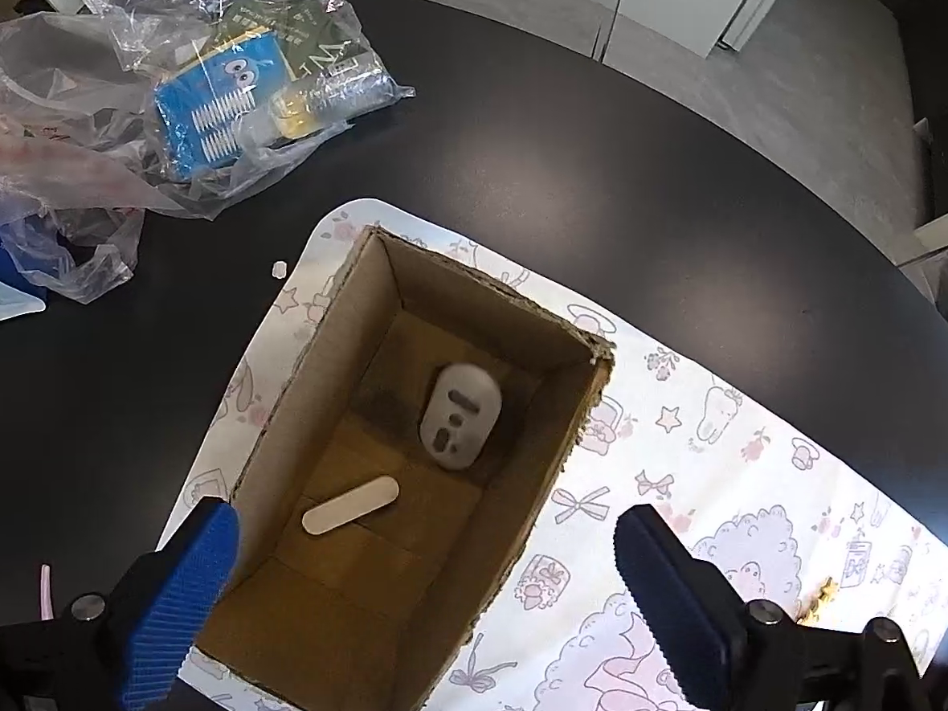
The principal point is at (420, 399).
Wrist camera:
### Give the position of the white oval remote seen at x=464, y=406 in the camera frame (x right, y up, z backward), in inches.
0.9, -0.8, -10.4

